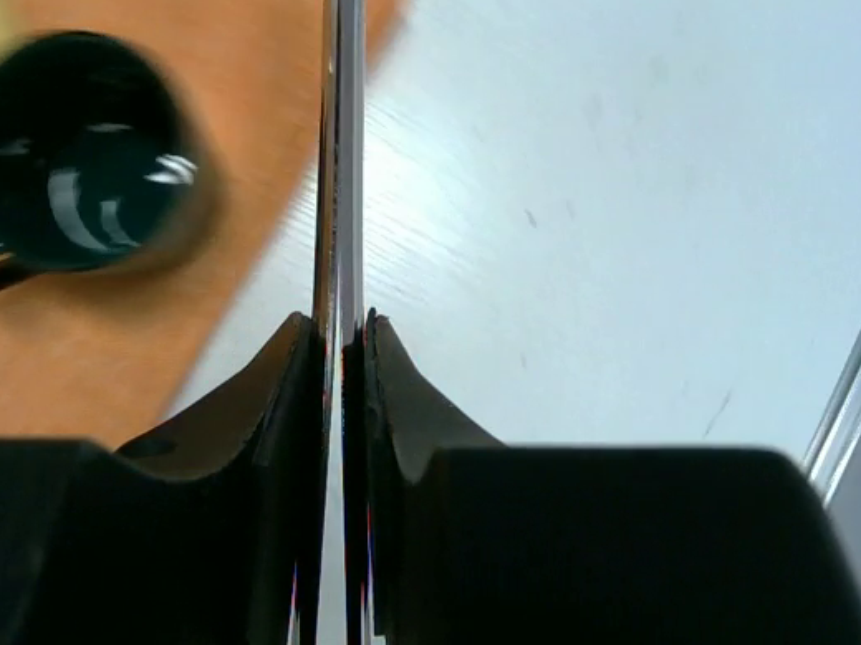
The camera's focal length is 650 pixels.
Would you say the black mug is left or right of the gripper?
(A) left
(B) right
A
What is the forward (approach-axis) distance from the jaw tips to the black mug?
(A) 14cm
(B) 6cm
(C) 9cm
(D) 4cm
A
